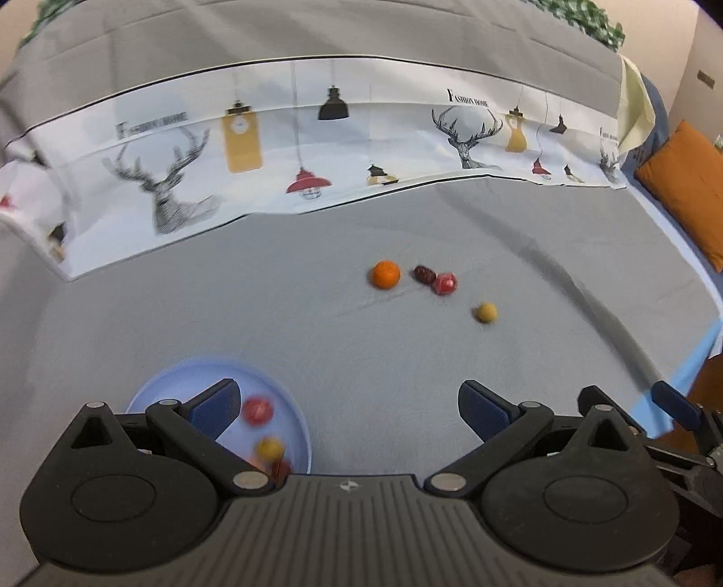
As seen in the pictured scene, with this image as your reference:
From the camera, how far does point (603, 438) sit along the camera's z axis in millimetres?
71

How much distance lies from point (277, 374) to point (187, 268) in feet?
0.683

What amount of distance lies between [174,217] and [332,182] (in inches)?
11.00

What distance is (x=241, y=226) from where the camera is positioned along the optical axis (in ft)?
1.587

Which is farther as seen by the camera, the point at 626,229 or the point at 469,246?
the point at 626,229

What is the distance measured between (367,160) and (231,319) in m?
0.399

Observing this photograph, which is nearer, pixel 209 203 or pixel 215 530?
pixel 215 530

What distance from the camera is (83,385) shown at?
0.295 metres

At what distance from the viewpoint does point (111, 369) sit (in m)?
0.320

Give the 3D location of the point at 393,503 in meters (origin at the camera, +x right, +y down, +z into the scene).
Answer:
(0.008, 0.038, 0.054)

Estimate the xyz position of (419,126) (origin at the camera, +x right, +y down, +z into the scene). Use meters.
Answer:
(0.135, -0.347, 0.596)

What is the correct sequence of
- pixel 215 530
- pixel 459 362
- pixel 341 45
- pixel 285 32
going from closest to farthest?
pixel 215 530 < pixel 459 362 < pixel 285 32 < pixel 341 45

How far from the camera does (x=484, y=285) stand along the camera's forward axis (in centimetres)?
45.8

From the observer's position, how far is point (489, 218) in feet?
1.800

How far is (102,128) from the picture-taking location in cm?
38.4

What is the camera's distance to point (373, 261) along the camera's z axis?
0.468 meters

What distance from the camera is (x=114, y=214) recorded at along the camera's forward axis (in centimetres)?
45.1

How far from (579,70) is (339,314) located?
2.970ft

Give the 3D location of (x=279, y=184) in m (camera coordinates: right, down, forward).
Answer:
(-0.125, -0.200, 0.549)

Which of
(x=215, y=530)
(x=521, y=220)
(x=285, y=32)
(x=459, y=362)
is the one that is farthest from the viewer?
(x=521, y=220)

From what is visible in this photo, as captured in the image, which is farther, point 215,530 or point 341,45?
point 341,45

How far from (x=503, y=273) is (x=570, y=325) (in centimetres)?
13.4

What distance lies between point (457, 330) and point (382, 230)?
0.642 ft
